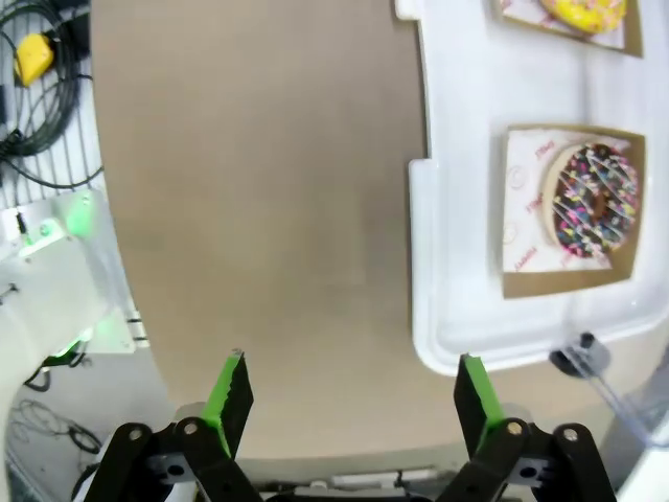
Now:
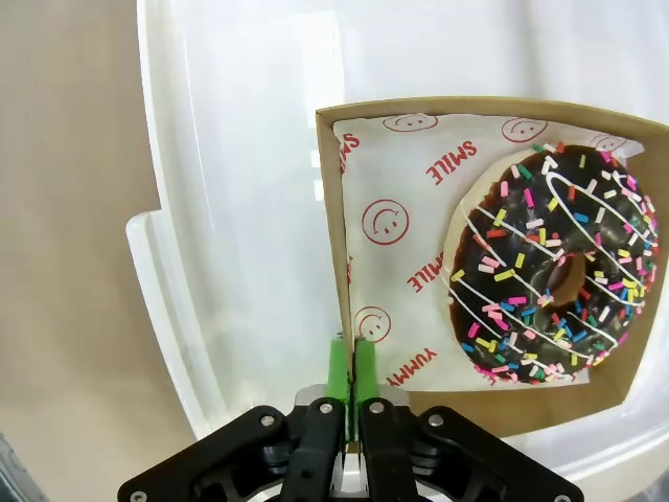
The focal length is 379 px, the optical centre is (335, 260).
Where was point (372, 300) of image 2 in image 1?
[510, 218]
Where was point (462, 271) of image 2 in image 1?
[558, 197]
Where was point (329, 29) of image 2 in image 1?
[497, 80]
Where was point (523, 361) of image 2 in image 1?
[583, 240]
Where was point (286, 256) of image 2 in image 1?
[471, 192]
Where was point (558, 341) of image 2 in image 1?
[596, 232]
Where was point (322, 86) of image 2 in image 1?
[493, 108]
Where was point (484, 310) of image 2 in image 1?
[567, 214]
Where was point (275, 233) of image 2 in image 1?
[467, 180]
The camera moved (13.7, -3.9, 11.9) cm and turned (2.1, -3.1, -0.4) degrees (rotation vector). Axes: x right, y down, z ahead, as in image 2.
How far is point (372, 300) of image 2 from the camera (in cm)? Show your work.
Same point in image 1: (510, 218)
Lens distortion: too large to triangulate
Depth by eye ~ 15.5 cm
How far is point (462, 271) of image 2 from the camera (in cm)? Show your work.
Same point in image 1: (558, 197)
Lens distortion: too large to triangulate
Depth by eye ~ 12.3 cm
